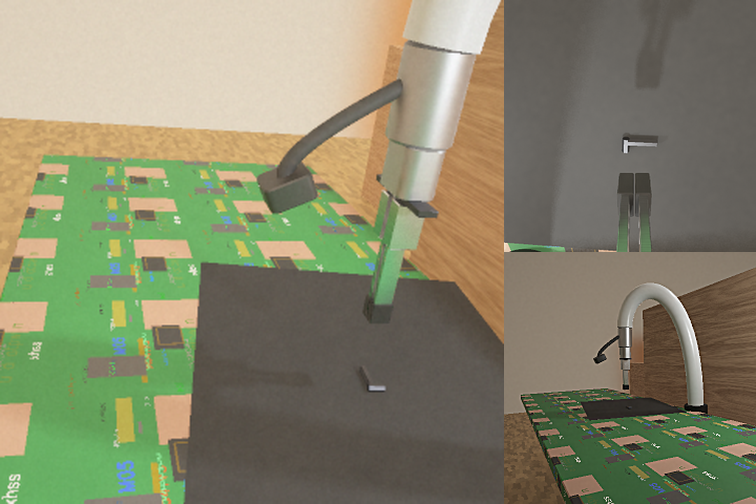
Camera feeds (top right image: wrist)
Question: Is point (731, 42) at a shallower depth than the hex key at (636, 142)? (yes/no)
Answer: Yes

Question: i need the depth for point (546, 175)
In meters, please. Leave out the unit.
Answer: 0.246

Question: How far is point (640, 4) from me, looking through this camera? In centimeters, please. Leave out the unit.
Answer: 17.1

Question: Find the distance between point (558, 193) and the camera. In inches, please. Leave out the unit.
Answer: 10.2

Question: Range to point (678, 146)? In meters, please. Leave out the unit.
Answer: 0.229

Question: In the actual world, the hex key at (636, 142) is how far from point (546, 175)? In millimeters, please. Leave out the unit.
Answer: 116

